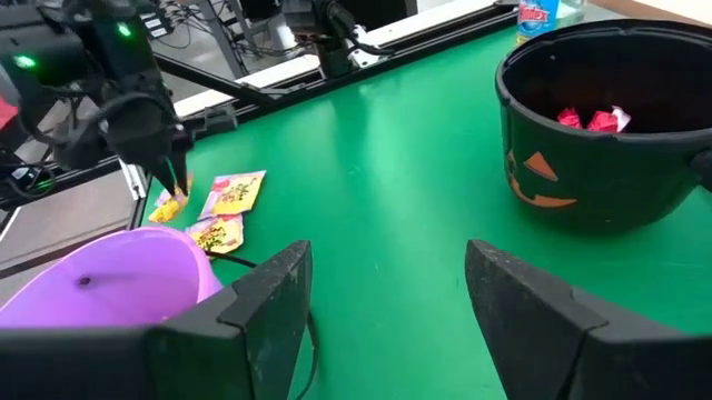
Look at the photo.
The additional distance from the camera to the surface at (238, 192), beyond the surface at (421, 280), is 15 centimeters.
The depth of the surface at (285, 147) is 55 centimeters.
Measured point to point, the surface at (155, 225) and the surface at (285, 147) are 21 centimeters apart.
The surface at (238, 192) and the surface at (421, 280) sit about 28 centimeters from each other.
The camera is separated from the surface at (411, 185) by 44 centimeters.
